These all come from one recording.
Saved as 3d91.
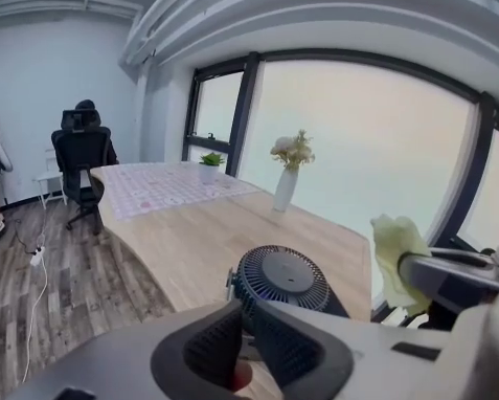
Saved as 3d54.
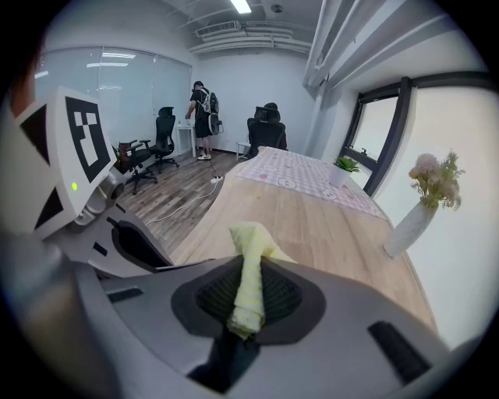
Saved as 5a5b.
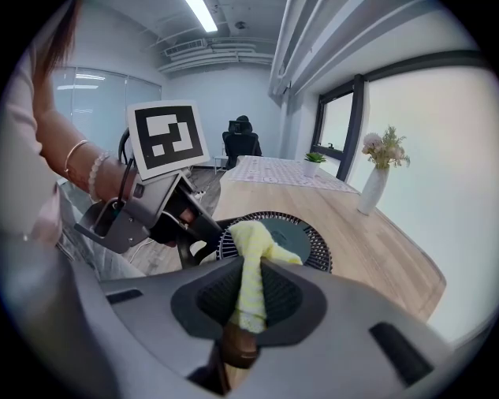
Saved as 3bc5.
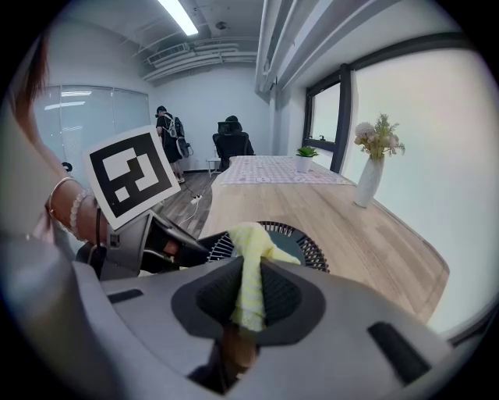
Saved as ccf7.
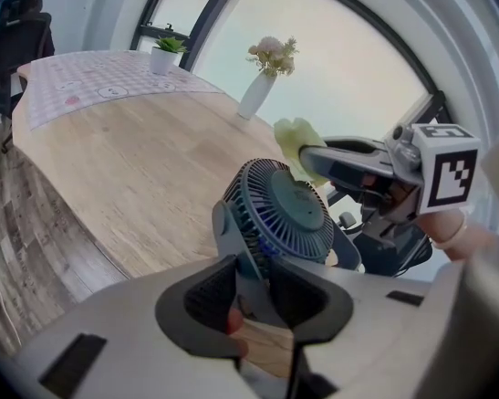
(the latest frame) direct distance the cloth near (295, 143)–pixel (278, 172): 4.1 centimetres
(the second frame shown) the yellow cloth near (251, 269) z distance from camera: 9.6 centimetres
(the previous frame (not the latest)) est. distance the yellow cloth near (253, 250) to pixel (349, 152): 141.8 centimetres
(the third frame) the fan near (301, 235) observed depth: 14.4 centimetres
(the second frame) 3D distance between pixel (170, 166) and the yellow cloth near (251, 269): 288.8 centimetres
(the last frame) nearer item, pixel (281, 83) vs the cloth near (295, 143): the cloth near (295, 143)
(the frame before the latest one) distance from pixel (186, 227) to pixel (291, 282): 158.4 centimetres
